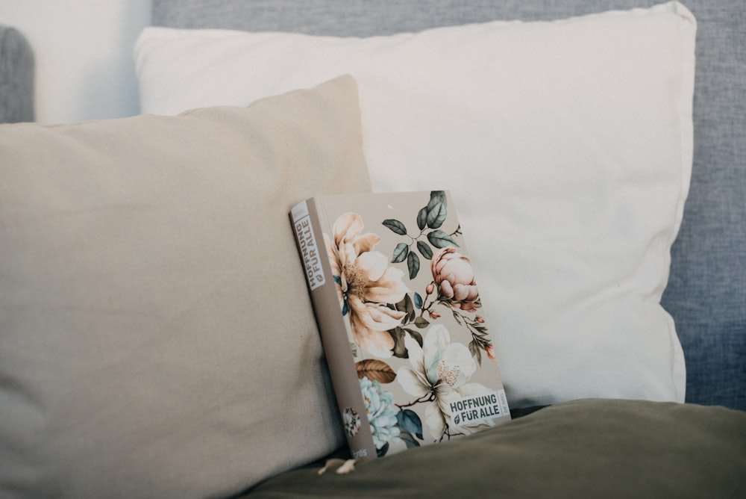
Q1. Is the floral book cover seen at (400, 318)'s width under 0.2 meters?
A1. Yes.

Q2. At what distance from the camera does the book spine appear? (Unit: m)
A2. 0.62 meters.

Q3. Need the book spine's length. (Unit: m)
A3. 0.20 meters.

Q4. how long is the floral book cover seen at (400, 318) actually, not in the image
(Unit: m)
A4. 0.21 meters.

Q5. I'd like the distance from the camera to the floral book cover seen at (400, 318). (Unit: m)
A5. 0.65 meters.

